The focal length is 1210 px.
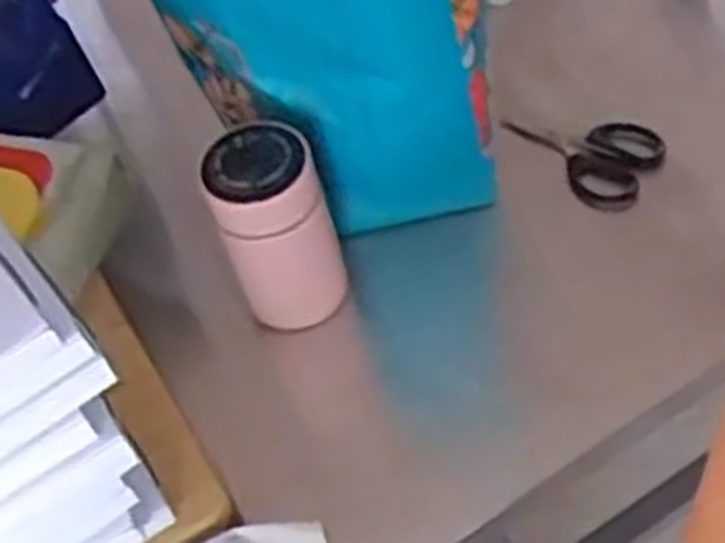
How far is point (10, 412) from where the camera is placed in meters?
0.523

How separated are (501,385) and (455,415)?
0.111ft

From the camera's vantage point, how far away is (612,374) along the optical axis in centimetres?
71.3

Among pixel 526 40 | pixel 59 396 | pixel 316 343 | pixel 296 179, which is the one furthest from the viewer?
pixel 526 40

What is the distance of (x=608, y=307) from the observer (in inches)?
29.54

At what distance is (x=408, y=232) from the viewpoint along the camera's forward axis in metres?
0.802

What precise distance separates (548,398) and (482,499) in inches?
3.02

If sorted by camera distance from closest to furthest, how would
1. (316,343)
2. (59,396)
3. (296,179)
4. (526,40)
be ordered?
(59,396)
(296,179)
(316,343)
(526,40)

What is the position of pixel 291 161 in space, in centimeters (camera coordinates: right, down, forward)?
(-3.9, -6.1, 68.0)

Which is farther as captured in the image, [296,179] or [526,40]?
[526,40]

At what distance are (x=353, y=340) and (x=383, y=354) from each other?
0.021 metres

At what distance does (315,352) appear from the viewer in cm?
75.8

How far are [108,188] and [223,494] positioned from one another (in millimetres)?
207

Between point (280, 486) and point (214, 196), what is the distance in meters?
0.167

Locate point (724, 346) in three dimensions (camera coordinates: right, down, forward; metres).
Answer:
(0.217, 0.045, 0.710)

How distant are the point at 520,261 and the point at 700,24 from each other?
0.868ft

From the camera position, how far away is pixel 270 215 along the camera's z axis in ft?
2.230

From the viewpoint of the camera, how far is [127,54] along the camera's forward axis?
1040 mm

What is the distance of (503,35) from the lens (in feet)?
2.963

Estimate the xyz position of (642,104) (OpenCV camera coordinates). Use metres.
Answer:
(0.200, -0.119, 0.850)

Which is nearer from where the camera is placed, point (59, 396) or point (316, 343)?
point (59, 396)

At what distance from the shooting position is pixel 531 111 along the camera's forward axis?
2.799 feet
